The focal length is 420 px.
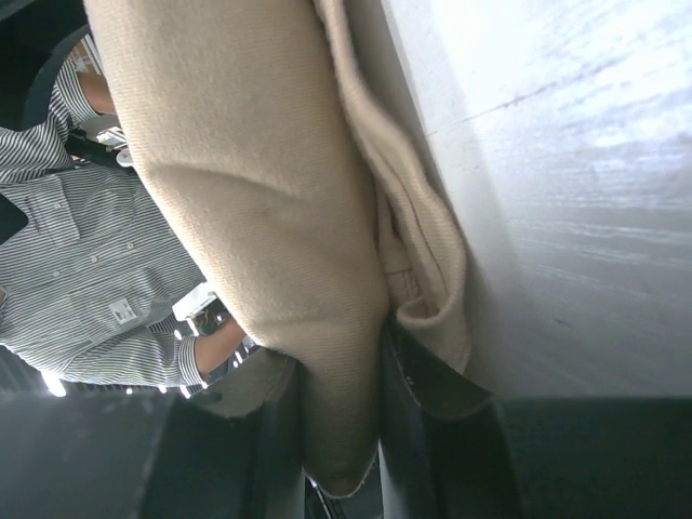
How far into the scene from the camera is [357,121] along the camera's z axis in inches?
4.06

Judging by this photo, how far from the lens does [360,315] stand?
112 millimetres

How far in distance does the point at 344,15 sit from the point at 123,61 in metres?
0.052

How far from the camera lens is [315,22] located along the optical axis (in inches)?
4.02

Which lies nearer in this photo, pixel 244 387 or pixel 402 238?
pixel 244 387

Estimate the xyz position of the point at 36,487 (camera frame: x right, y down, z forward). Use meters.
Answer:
(-0.021, 0.015, 0.028)

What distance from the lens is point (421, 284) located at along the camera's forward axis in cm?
11.7

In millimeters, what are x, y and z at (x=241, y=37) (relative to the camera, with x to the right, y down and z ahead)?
(-24, -52, 96)

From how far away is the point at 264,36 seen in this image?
9.7cm

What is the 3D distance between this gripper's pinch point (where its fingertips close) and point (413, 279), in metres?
0.039

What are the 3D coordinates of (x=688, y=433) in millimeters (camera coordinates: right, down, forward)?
(25, 12, 30)

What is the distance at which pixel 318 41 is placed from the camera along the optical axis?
10.3cm

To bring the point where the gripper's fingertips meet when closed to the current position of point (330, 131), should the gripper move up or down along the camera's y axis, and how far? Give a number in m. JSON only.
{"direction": "up", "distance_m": 0.050}

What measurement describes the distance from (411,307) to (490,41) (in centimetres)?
7.1

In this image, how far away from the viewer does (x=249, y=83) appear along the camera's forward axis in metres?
0.097

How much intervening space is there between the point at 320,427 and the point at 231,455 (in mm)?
68

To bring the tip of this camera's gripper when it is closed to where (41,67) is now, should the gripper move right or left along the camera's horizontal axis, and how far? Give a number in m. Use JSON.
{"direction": "left", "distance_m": 0.122}

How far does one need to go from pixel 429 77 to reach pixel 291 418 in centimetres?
7.3

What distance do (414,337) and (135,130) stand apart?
3.39 inches

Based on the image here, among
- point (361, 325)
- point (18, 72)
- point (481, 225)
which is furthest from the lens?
point (18, 72)

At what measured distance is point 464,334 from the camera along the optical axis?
0.366 ft

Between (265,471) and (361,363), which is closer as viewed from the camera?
(265,471)

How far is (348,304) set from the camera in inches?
4.37

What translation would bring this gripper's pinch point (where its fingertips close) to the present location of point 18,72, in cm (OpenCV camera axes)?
(-13.2, -9.4, 2.1)

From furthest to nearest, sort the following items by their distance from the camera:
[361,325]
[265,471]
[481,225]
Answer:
[361,325] > [481,225] > [265,471]

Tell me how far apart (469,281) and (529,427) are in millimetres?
72

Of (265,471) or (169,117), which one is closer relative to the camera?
(265,471)
